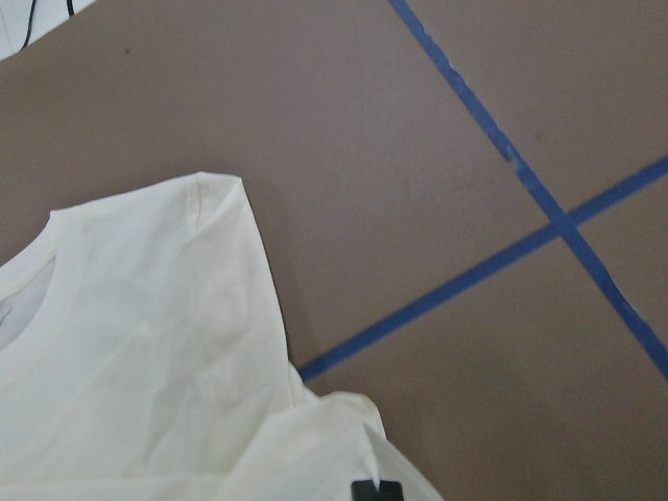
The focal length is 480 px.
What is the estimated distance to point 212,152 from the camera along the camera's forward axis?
377 mm

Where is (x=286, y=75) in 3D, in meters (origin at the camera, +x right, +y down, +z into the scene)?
(-0.039, -0.137, 0.381)

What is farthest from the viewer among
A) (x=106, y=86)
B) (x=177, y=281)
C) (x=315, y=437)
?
(x=106, y=86)

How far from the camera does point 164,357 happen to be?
13.11 inches

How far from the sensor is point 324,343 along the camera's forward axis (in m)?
0.313

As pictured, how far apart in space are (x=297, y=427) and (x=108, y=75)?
0.348m

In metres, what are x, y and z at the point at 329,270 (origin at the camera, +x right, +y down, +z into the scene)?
(-0.004, 0.015, 0.326)

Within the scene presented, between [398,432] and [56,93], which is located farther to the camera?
[56,93]

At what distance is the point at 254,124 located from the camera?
1.231 feet

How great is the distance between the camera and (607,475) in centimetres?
25.6

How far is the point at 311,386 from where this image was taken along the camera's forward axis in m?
0.307

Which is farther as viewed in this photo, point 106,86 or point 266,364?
point 106,86

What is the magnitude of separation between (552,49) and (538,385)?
0.226 metres

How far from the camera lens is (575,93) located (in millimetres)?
320

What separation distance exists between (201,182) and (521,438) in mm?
279

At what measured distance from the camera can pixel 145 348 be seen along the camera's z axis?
0.340m

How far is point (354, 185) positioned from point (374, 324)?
0.099 m

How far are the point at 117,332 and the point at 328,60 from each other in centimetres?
25.9

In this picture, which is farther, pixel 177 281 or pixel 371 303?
pixel 177 281

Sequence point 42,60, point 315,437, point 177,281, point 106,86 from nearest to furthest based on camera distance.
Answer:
point 315,437 → point 177,281 → point 106,86 → point 42,60

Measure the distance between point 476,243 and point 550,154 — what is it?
0.076 meters

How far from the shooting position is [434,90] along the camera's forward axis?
0.346 m

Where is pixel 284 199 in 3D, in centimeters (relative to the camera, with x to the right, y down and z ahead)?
(-3.7, -3.6, 35.0)
